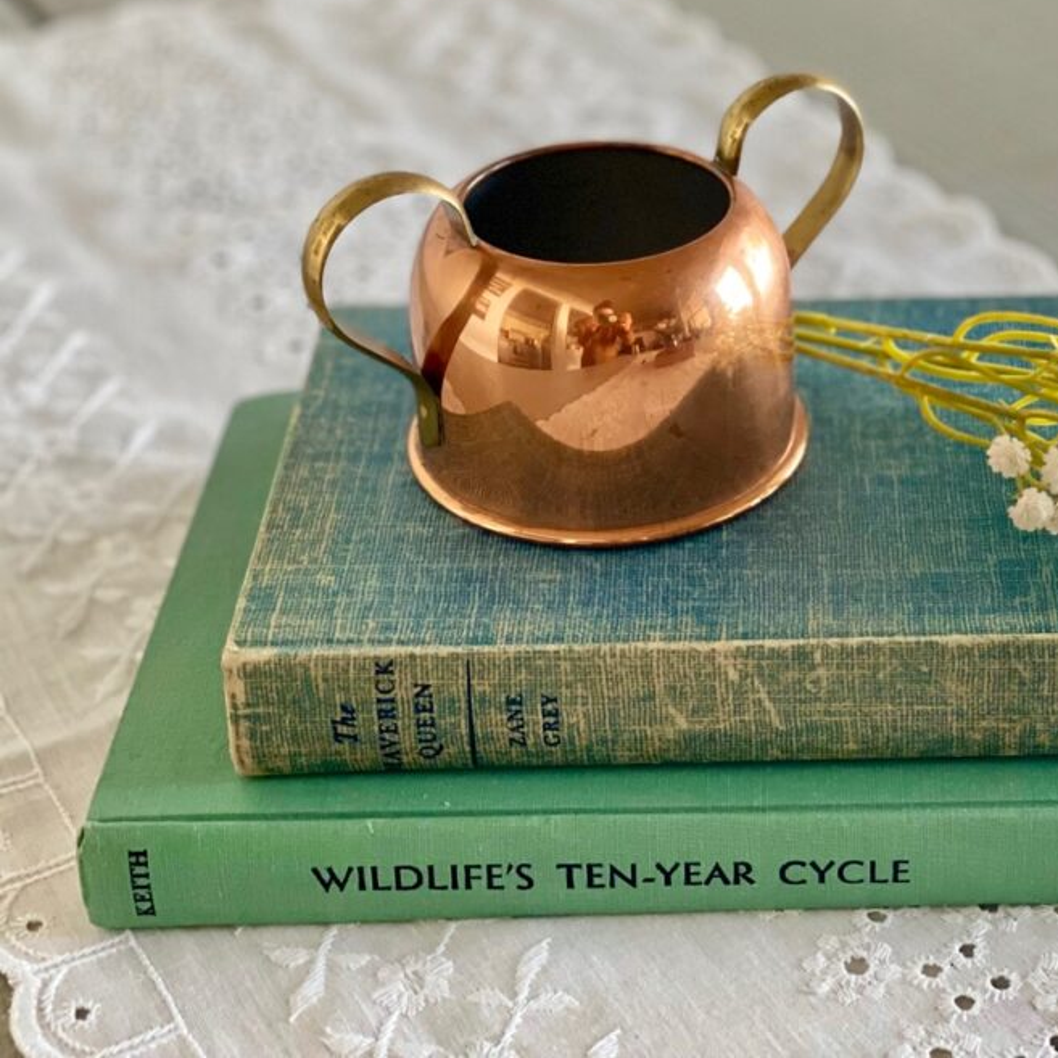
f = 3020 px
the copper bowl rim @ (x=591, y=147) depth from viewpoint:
61cm
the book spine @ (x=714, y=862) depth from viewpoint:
56cm
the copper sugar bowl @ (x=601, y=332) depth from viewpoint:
57cm
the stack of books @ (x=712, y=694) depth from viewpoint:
56cm
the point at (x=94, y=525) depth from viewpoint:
68cm
